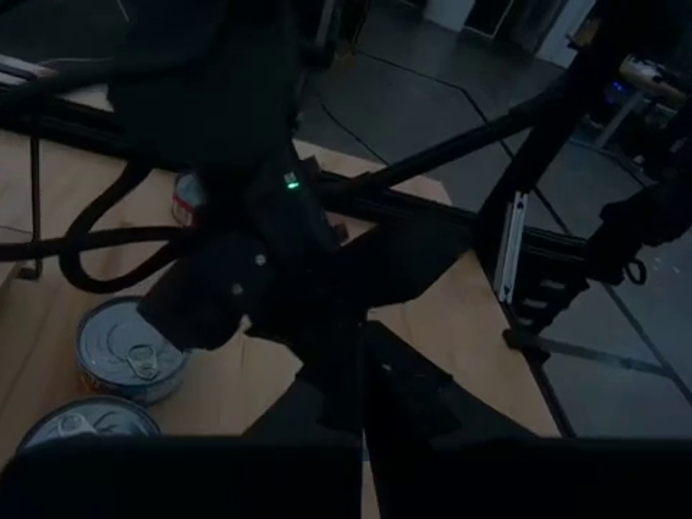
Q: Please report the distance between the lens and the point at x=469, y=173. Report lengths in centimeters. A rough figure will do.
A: 301 centimetres
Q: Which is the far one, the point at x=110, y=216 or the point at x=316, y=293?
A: the point at x=110, y=216
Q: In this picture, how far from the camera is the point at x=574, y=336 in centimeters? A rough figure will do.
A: 215 centimetres
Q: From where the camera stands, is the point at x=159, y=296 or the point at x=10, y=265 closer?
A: the point at x=159, y=296
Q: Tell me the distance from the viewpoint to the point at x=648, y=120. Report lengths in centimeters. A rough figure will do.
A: 437 centimetres
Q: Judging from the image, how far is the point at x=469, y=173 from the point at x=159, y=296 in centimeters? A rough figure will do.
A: 299 centimetres
